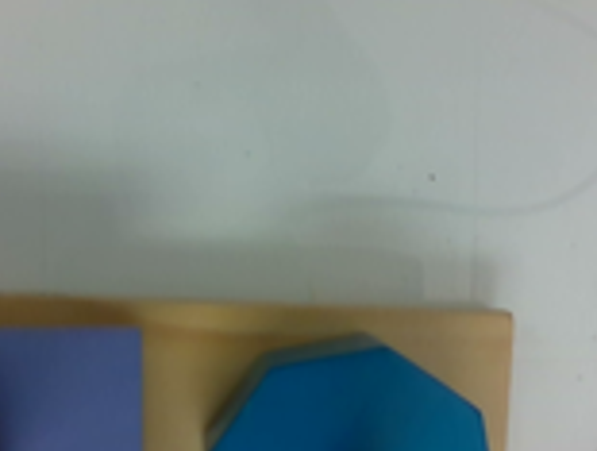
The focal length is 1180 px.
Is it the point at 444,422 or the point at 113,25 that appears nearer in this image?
the point at 444,422

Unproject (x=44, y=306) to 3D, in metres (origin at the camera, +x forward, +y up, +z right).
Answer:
(0.316, -0.022, -0.069)

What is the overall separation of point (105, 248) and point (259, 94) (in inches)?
2.37

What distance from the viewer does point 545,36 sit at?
0.335 meters

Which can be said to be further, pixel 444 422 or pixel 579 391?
pixel 579 391

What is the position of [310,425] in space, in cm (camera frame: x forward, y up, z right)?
(28.3, -4.8, 0.3)

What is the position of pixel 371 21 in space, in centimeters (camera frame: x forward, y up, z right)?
(33.0, 5.6, 2.0)

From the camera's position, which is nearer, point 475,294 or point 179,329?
point 179,329

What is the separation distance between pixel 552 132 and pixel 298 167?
0.235 feet

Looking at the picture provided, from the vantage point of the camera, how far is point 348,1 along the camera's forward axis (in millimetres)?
329

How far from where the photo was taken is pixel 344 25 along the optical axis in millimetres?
329

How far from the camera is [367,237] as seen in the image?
33.1cm

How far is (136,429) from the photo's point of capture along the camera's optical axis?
28.1 cm

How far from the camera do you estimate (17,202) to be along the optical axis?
32.2 cm

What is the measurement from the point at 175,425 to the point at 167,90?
0.300 ft

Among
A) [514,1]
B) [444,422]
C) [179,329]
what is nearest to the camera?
[444,422]

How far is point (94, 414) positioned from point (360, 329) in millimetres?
79

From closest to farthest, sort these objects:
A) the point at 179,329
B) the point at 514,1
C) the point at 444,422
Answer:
the point at 444,422 < the point at 179,329 < the point at 514,1

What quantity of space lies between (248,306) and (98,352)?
1.98 inches

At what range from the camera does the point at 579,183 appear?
0.337 m

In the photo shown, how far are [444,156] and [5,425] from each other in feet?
0.462

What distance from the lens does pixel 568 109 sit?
13.23 inches

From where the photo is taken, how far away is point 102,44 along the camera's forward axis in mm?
323
